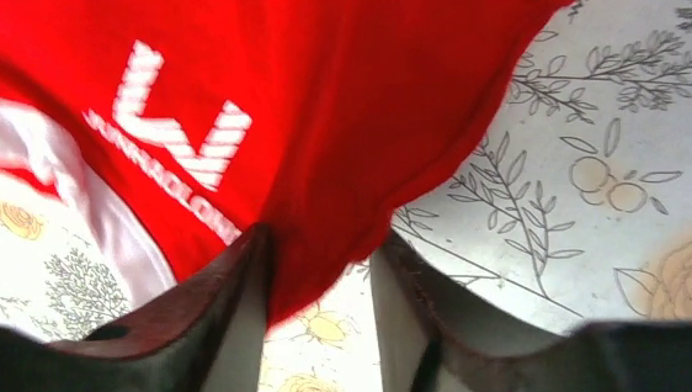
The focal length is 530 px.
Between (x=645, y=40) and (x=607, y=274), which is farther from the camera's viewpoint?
(x=607, y=274)

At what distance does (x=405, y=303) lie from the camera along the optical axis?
9.3 cm

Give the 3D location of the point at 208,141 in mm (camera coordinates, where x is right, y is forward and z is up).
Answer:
(-39, 148, 15)

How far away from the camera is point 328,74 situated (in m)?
0.130

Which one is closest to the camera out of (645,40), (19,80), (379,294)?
(645,40)

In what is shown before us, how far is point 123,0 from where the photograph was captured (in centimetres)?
13.7

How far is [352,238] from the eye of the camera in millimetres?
140

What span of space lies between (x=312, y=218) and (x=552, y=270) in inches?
2.67

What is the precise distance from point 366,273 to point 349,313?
0.75 inches

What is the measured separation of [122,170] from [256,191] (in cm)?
4.7

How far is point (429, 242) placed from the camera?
0.522 ft

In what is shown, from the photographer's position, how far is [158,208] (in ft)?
0.551

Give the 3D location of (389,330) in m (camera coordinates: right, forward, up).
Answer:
(0.009, 0.114, -0.028)

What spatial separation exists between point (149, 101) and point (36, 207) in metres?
0.101

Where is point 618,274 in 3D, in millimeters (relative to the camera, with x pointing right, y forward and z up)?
(72, 144, -20)

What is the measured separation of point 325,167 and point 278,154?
0.016 meters

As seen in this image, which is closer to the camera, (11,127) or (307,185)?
(307,185)

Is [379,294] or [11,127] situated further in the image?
[11,127]

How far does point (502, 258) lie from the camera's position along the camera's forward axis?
0.504ft

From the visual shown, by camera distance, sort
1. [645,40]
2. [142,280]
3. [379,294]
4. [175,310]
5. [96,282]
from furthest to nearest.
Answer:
[96,282] → [142,280] → [379,294] → [645,40] → [175,310]

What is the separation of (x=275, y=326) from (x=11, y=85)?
0.365ft

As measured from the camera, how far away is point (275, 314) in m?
0.156

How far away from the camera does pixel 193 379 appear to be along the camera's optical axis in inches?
2.65
